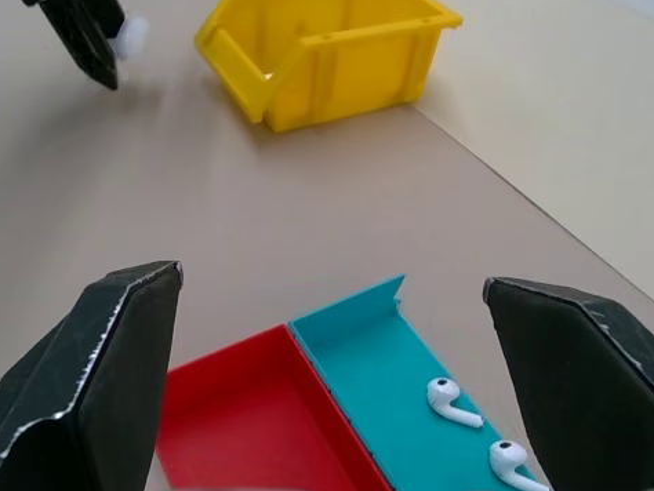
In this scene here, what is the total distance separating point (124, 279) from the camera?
0.08 metres

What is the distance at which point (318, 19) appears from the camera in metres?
0.45

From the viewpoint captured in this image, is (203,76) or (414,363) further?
(203,76)

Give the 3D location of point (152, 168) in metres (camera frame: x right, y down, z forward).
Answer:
(-0.119, -0.052, 0.365)

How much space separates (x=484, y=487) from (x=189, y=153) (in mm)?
276

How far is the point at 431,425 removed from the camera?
0.26 m

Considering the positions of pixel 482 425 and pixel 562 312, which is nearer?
pixel 562 312

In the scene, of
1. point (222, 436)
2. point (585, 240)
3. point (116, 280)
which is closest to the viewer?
point (116, 280)

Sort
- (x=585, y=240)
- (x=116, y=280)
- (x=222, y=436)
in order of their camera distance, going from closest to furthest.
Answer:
1. (x=116, y=280)
2. (x=222, y=436)
3. (x=585, y=240)

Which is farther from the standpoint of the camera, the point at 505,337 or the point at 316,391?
the point at 316,391

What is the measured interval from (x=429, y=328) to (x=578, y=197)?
0.17 meters

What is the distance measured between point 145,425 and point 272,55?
41.6cm

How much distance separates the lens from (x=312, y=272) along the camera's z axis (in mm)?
314

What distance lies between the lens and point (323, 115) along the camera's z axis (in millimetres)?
410

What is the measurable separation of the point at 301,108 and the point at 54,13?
0.575 feet

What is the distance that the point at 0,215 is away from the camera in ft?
1.05

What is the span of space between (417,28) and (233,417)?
0.29 m

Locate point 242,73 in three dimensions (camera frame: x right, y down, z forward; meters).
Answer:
(-0.061, -0.123, 0.387)

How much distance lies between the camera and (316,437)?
0.805 feet

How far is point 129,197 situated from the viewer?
343 millimetres

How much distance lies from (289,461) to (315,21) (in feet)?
1.16

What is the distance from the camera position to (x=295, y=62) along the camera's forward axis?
14.15 inches

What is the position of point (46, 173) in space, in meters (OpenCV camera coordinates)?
(-0.187, -0.048, 0.352)
